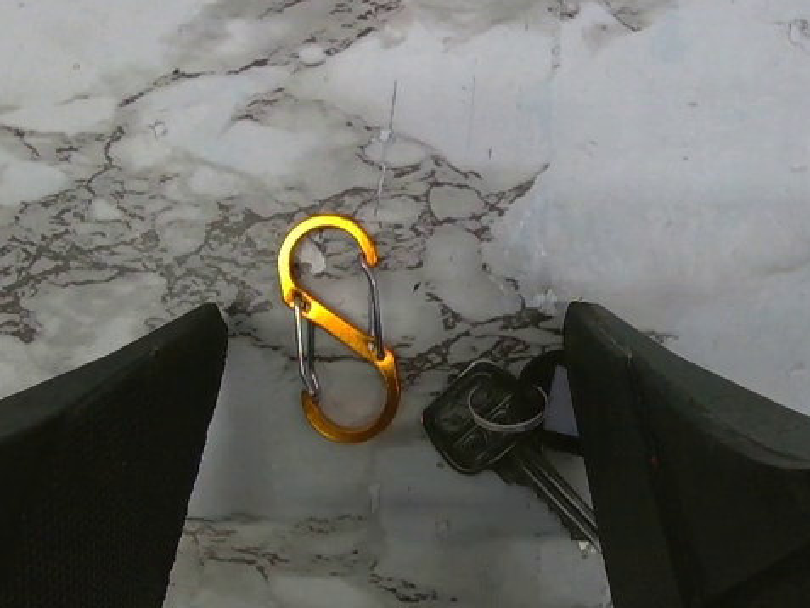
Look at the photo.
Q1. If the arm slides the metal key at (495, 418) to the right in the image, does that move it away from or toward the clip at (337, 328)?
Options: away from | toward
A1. away from

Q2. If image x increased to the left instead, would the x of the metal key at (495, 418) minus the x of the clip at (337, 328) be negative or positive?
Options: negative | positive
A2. negative

